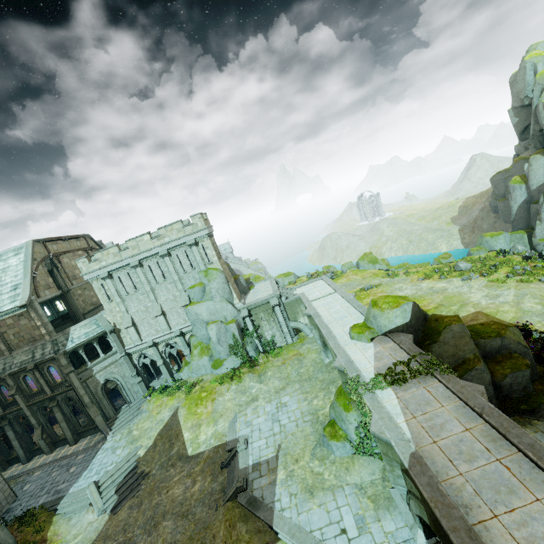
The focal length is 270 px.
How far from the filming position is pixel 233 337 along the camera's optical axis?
92.7 feet

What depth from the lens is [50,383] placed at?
26.7 metres

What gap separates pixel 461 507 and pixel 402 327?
10005 millimetres

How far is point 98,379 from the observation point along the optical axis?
28141 mm

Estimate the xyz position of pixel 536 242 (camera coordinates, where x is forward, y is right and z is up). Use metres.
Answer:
(31.22, 30.39, 3.37)

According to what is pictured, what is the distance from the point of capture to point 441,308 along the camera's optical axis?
88.2ft

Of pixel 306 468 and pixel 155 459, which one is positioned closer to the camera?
pixel 306 468

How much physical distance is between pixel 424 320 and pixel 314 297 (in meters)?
12.3

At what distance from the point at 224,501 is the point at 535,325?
24980 millimetres

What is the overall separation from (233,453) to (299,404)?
5956mm

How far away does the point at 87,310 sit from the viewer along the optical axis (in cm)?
3228

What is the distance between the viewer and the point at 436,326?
17000 mm

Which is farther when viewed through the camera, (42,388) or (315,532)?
(42,388)

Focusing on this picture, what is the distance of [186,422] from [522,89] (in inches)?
2168

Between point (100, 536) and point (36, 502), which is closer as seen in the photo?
point (100, 536)

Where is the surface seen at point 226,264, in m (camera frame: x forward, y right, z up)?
(34.72, -5.80, 0.92)

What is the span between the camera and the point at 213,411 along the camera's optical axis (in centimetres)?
2416

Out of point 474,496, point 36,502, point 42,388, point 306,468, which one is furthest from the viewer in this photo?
point 42,388

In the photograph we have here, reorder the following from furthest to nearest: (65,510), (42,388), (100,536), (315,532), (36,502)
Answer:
1. (42,388)
2. (36,502)
3. (65,510)
4. (100,536)
5. (315,532)

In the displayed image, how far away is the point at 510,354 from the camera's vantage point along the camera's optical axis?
16.2 meters

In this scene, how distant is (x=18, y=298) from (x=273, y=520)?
29149mm

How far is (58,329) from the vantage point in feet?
98.7

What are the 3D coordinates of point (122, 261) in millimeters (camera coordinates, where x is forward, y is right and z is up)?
(28453, -15605, 1111)
